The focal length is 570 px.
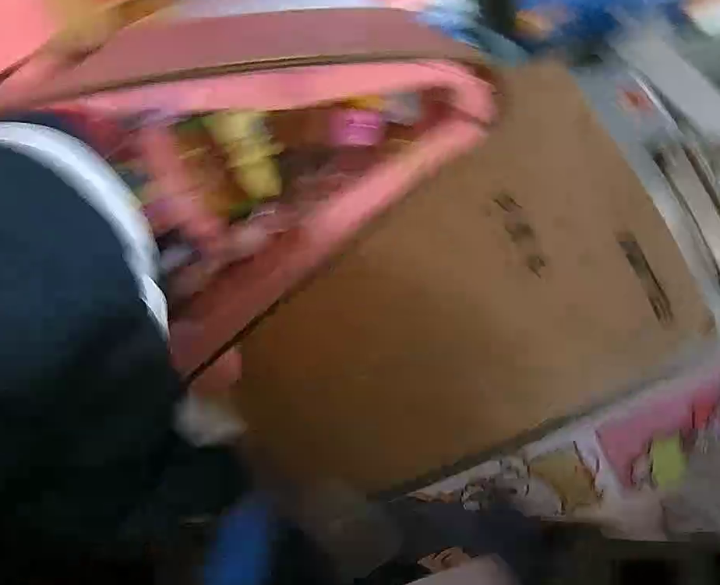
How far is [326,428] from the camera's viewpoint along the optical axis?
0.296 meters

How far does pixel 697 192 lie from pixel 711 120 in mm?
239

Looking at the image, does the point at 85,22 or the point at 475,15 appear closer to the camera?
the point at 85,22

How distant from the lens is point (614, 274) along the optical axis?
275 millimetres

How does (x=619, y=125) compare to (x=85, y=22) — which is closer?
(x=85, y=22)

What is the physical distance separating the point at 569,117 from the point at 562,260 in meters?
0.089

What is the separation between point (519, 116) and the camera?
0.317m

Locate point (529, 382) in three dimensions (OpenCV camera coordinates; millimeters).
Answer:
(83, 43, 274)

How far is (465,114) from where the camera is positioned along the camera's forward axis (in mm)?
203

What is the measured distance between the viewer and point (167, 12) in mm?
292

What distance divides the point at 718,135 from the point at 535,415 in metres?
0.348

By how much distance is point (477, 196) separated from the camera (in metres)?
0.307

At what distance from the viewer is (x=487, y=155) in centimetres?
31.3

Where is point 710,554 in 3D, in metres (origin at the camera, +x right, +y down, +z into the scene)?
(0.053, 0.039, 0.071)

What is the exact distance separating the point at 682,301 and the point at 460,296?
0.115 metres

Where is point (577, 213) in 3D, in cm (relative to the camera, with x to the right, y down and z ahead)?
(11.3, -4.3, 29.0)

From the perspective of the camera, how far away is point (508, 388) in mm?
277

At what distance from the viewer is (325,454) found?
29.3 cm

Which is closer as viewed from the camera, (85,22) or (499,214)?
(85,22)

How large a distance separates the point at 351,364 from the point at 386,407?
29 mm

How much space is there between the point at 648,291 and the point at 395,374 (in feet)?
0.445
